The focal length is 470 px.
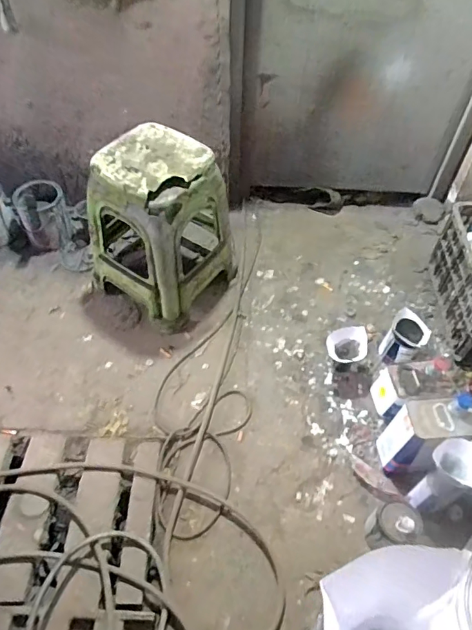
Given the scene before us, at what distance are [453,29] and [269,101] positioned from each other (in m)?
0.60

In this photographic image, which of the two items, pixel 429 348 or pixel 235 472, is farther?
pixel 429 348

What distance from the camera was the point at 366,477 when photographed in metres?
1.30

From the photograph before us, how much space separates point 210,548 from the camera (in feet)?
3.91

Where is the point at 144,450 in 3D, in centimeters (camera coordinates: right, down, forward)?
(-25.8, 38.4, 133.6)

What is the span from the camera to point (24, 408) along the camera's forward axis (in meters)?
1.36

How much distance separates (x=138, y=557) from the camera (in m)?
1.17

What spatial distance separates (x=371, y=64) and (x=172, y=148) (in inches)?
28.97

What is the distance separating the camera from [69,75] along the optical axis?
1.52 m

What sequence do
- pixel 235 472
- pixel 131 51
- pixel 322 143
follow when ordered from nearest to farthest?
1. pixel 235 472
2. pixel 131 51
3. pixel 322 143

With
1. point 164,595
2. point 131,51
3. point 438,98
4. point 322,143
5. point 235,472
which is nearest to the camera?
point 164,595

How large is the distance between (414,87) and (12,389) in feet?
5.30

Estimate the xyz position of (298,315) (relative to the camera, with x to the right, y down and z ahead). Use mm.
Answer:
(220, 3, 1650)

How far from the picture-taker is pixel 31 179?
5.661 ft

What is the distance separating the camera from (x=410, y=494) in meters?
1.27

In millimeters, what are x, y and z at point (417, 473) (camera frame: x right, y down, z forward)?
(485, 423, 1260)

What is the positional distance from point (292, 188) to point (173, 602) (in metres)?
1.51

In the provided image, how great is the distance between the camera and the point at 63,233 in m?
1.72

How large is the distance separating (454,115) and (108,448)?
63.19 inches

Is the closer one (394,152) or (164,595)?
(164,595)

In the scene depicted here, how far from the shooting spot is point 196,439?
1.36 metres

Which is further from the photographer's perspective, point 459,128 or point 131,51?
point 459,128

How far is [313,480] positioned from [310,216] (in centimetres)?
109.7
